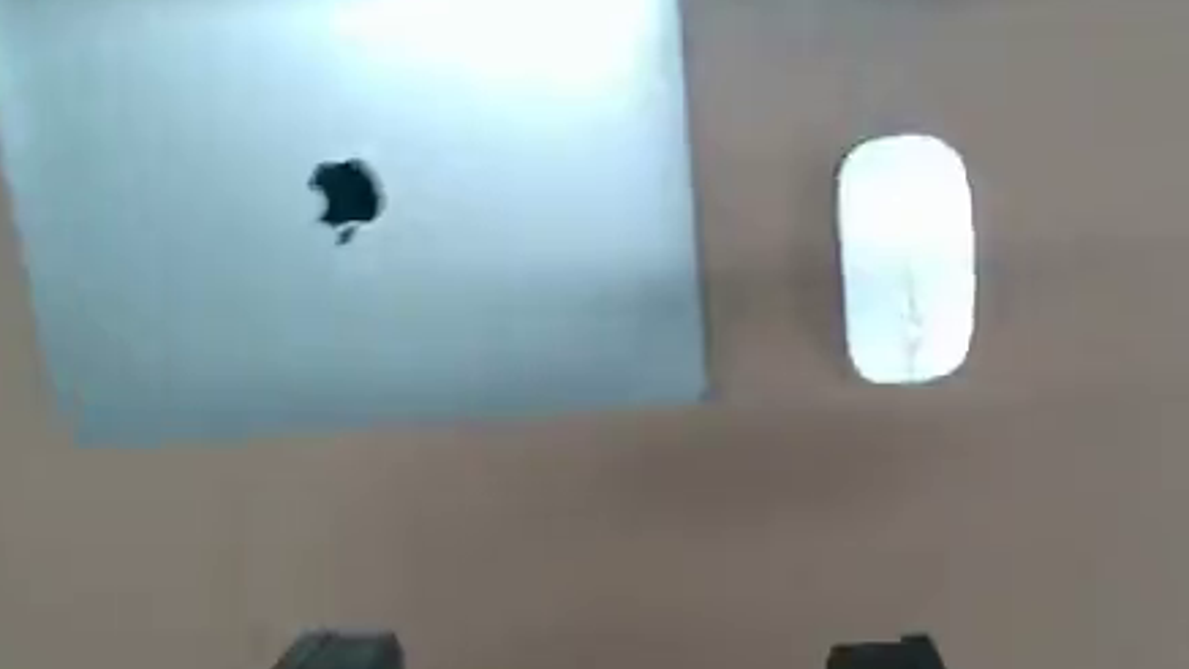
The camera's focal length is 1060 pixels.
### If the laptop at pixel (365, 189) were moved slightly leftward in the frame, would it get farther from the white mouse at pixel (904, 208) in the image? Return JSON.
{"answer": "yes"}

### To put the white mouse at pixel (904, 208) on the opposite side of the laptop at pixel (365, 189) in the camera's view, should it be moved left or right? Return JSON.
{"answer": "left"}

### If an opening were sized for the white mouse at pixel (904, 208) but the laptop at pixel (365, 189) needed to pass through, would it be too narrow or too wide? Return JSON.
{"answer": "too narrow"}

